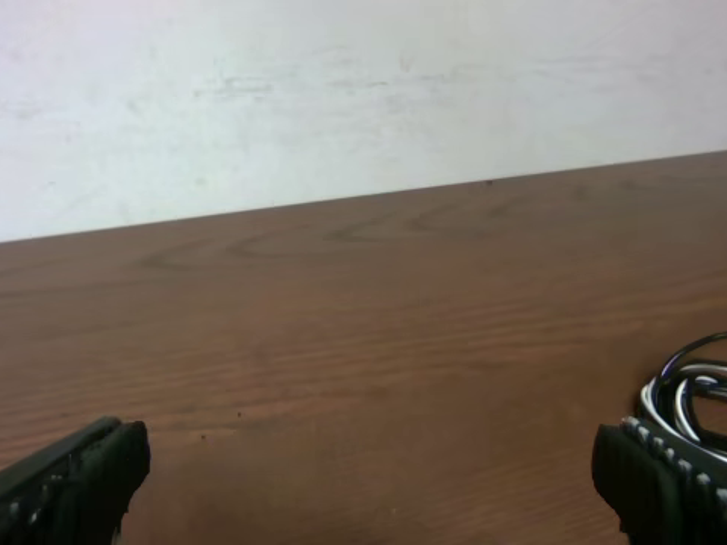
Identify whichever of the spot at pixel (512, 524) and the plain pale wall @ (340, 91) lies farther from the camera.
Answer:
plain pale wall @ (340, 91)
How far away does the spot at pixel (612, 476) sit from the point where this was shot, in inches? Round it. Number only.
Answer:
4
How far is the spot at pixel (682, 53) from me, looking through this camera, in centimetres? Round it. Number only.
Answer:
69
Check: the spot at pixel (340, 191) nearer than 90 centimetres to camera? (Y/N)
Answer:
Y
